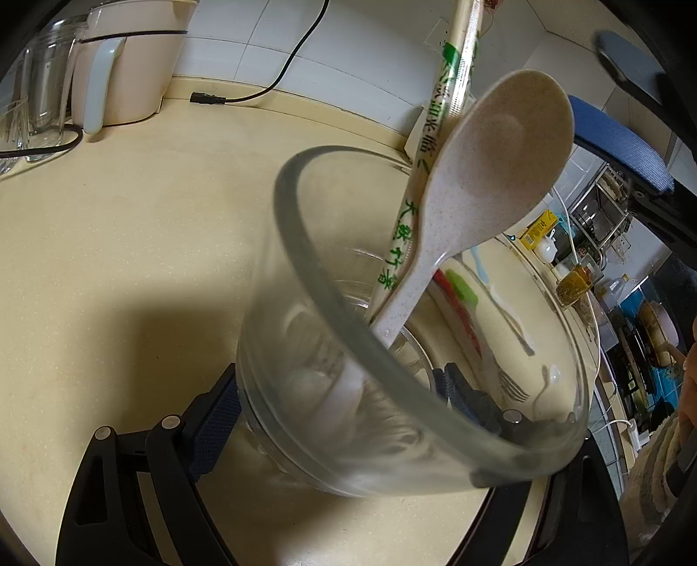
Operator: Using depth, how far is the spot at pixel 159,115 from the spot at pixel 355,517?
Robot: distance from the spot at pixel 159,115 to the spot at pixel 355,517 is roughly 47.7 cm
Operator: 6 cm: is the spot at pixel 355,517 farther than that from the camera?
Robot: Yep
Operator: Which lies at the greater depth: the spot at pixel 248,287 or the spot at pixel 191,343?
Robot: Ranking the spot at pixel 248,287 and the spot at pixel 191,343 by depth, the farther comes out as the spot at pixel 248,287.
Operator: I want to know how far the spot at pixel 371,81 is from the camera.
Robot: The spot at pixel 371,81 has a depth from the camera of 42.5 cm.
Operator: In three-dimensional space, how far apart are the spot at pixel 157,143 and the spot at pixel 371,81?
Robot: Measured in 3D, the distance from the spot at pixel 157,143 to the spot at pixel 371,81 is 44.0 cm.
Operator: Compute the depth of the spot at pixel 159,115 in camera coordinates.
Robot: The image puts the spot at pixel 159,115 at a depth of 25.2 cm.
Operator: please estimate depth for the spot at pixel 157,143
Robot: From where the picture was taken, the spot at pixel 157,143 is about 20.9 cm away.
